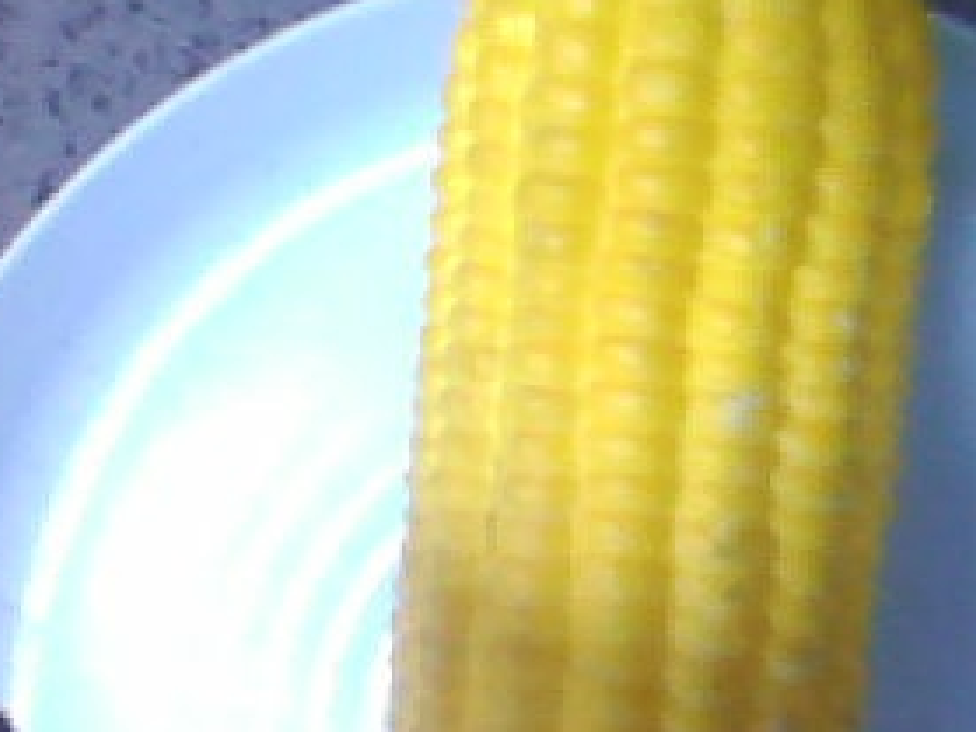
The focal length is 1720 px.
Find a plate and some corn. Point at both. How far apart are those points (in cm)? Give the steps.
Plate: at (131, 520), depth ≈ 21.7 cm
Corn: at (690, 92), depth ≈ 15.0 cm
Difference in the image plane ≈ 7.9 cm
Depth difference = 21.7 - 15.0 = 6.7 cm
Total distance = sqrt(difference in the image plane^2 + depth difference^2) = sqrt(7.9^2 + 6.7^2) = 10.4 cm
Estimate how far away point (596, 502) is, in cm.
15.3
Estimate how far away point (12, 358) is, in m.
0.210
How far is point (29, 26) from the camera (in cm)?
22.9
